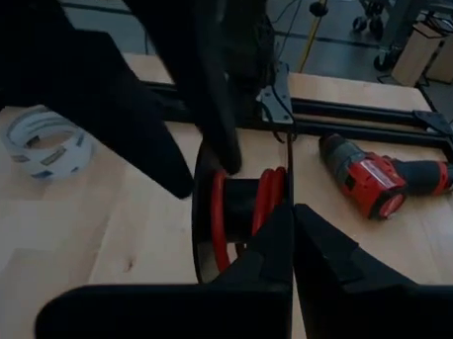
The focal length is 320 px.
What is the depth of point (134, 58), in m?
0.602
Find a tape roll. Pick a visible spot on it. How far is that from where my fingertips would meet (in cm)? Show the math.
Where the fingertips would meet: pixel (292, 217), depth: about 10.9 cm
Tape roll: pixel (52, 161), depth: about 39.2 cm
Forward = object depth - fingertip depth = 39.2 - 10.9 = 28.3 cm
Right of the fingertips: about -26.6 cm
Down from the fingertips: about -2.0 cm
Straight-line distance = sqrt(forward^2 + right^2 + down^2) = sqrt(28.3^2 + (-26.6)^2 + (-2.0)^2) = 38.9 cm
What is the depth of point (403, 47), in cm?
220.1
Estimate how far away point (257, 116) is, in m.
0.512
